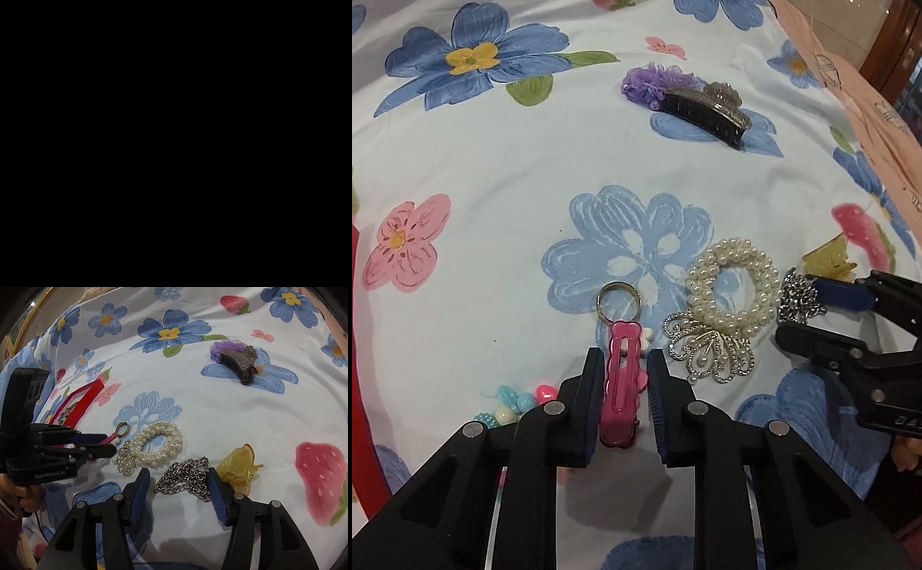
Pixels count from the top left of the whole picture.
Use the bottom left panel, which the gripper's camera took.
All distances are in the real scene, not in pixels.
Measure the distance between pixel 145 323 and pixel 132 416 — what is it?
44.1cm

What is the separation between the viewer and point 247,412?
141 millimetres

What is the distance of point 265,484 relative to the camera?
0.299ft

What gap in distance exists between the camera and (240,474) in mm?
80

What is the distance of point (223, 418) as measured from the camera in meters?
0.146

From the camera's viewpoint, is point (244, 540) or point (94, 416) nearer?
point (244, 540)

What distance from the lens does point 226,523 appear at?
0.063 meters

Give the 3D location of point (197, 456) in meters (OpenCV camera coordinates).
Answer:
(0.020, 0.020, 0.128)

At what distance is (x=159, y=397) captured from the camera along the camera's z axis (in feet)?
0.649

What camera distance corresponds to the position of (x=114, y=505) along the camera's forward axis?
0.067 m

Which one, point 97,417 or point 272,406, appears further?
point 97,417

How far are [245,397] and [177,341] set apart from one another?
29.5 centimetres

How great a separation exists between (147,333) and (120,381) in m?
0.281

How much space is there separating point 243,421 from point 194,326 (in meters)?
0.412

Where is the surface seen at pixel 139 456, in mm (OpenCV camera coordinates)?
(-41, 22, 141)

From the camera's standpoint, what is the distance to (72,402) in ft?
1.178

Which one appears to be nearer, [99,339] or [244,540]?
[244,540]
